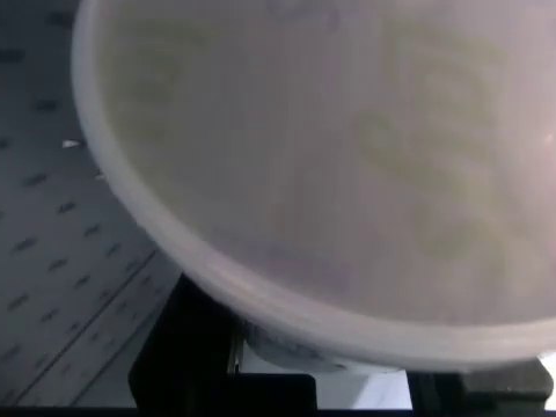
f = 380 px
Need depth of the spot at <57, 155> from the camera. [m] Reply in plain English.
Relative to the camera, the spot at <57, 155> sits at a depth of 0.17 meters.
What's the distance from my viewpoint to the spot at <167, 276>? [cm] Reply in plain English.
The spot at <167, 276> is at a depth of 28 centimeters.
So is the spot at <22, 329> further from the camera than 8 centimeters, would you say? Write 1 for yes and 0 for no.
1
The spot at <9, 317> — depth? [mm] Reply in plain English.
In this image, the depth of the spot at <9, 317> is roughly 184 millimeters.
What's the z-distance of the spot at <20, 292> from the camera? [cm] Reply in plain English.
The z-distance from the camera to the spot at <20, 292> is 18 centimeters.
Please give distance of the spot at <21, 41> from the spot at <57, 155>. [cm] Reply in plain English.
The distance of the spot at <21, 41> from the spot at <57, 155> is about 5 centimeters.
